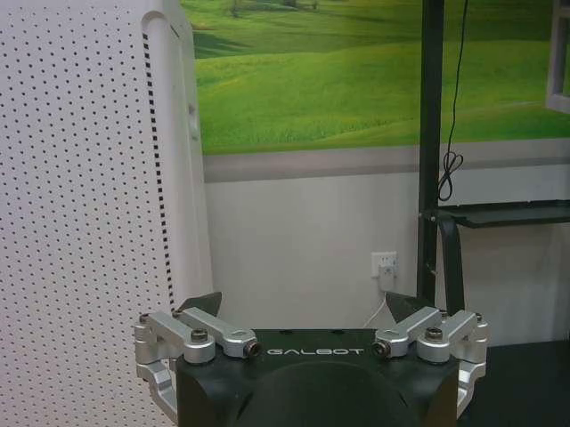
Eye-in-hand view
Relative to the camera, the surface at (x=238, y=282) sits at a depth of 1.131 metres.
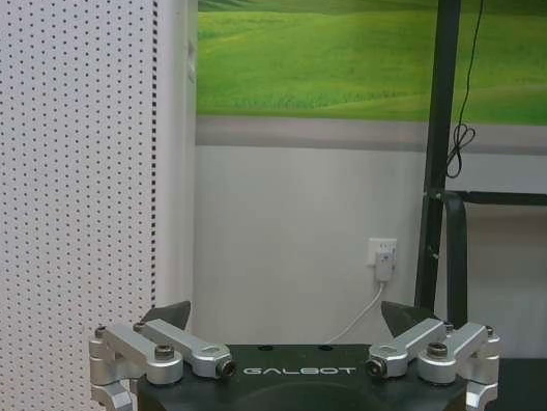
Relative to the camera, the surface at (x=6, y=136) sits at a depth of 0.631 metres.
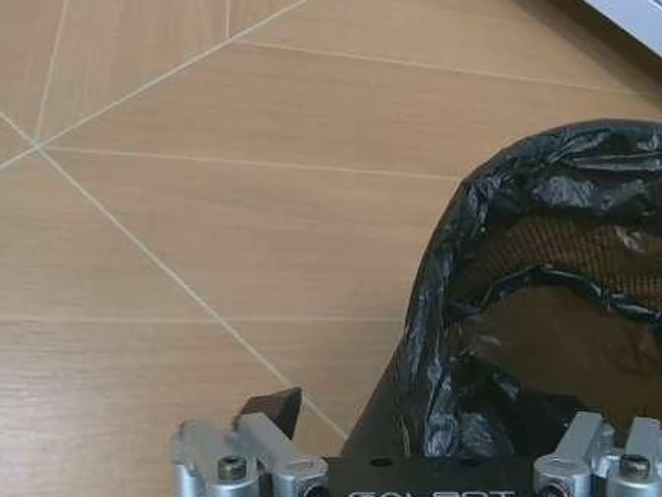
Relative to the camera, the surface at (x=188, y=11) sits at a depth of 0.576 metres.
